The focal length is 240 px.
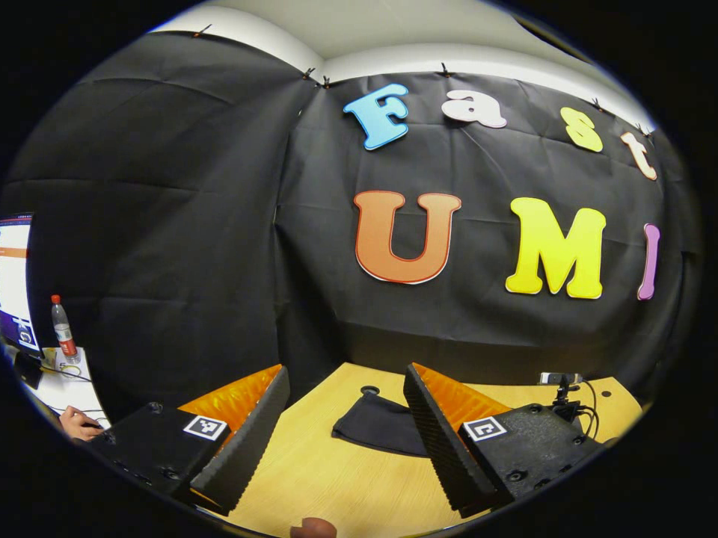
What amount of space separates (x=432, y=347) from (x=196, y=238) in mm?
809

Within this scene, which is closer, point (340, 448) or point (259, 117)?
point (340, 448)

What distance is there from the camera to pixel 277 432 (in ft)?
1.25

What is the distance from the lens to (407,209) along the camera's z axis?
0.73 meters

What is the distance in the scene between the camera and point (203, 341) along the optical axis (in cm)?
57.1

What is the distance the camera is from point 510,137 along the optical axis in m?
0.60

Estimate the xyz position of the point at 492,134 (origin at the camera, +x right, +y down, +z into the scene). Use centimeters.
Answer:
(47.9, -55.0, 62.7)

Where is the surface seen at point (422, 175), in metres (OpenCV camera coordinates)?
(0.213, -0.352, 0.722)

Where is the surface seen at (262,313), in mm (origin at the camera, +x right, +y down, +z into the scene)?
(-330, 172, 755)

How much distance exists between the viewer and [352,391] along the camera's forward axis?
24.21 inches

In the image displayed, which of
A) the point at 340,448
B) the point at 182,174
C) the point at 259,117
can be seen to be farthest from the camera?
the point at 259,117

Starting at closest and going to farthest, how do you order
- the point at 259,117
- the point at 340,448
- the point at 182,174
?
the point at 340,448 < the point at 182,174 < the point at 259,117

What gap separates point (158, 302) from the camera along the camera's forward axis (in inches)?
18.59

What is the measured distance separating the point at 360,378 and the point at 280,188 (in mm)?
813

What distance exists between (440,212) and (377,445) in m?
0.73

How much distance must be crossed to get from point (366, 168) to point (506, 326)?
2.510 feet

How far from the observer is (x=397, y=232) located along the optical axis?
74.2 centimetres

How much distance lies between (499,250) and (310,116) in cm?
95.6

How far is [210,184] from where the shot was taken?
1.902 ft

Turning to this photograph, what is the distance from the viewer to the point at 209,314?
0.60 m

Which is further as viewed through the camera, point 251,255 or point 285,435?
point 251,255

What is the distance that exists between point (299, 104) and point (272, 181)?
0.49 metres

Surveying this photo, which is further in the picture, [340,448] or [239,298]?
[239,298]
